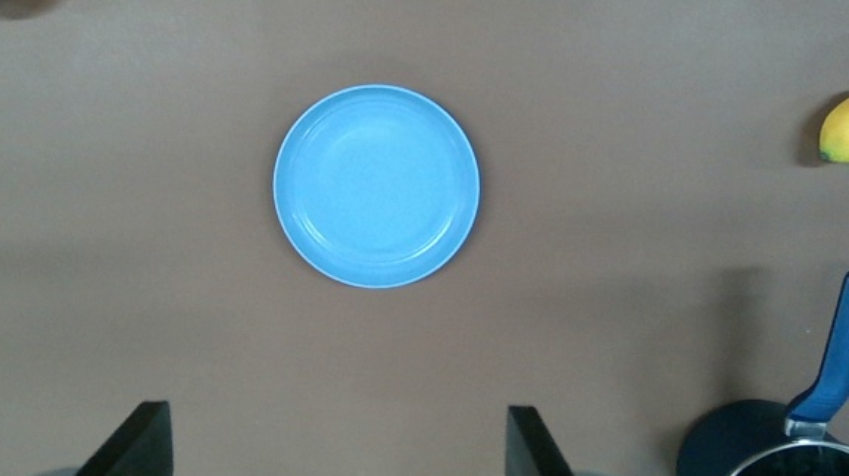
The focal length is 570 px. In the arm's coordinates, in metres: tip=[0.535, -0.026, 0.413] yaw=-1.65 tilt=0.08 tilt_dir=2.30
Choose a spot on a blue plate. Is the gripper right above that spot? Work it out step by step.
Blue plate: pixel (377, 185)
Spot straight below the gripper: (391, 198)
Gap right in the image ≈ -0.014 m
Gap up in the image ≈ 0.013 m
Image right, in the arm's axes = (cos(yaw), sin(yaw)) = (cos(-1.65), sin(-1.65)) = (-0.079, -0.997)
Image up, in the arm's axes = (-sin(yaw), cos(yaw)) = (0.997, -0.079)
Move = gap right × image right + gap up × image up = -0.014 × (-0.079, -0.997) + 0.013 × (0.997, -0.079) = (0.014, 0.013) m
Goal = tip + move = (0.535, -0.026) + (0.014, 0.013) = (0.549, -0.013) m
Length of the move = √(0.014² + 0.013²) = 0.019 m
Lined up (within 0.02 m)? 0.019 < 0.02, so yes
